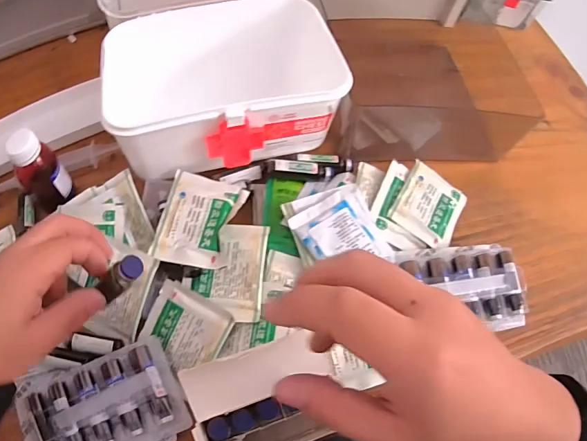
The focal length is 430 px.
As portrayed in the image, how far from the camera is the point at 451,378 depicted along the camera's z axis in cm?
14.8

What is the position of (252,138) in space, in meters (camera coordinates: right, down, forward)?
(-0.035, -0.071, 0.360)

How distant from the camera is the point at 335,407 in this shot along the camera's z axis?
17.0cm

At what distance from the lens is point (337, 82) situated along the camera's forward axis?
1.142ft

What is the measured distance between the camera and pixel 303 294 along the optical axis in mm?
164

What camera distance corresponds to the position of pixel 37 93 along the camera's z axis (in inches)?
17.15

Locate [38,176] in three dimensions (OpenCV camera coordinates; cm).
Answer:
(-23.3, -4.9, 34.0)

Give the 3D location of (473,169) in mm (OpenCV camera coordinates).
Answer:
(208, -65, 464)

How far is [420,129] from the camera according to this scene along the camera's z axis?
45.6 centimetres

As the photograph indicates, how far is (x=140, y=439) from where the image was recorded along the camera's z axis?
0.918 ft

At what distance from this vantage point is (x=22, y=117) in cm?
40.0

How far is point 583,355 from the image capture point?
1065 mm
